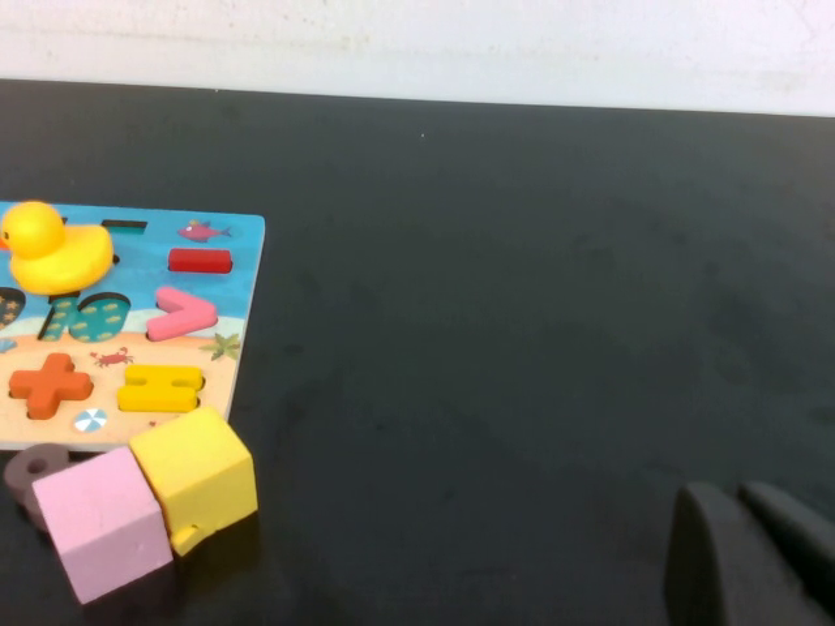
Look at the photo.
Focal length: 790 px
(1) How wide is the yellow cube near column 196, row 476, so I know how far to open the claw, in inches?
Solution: Around 1.4 in.
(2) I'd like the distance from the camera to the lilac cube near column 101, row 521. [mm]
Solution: Around 265 mm.
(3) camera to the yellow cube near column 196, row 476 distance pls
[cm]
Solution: Around 27.9 cm.
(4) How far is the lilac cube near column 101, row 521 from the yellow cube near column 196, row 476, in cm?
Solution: Around 3.3 cm.
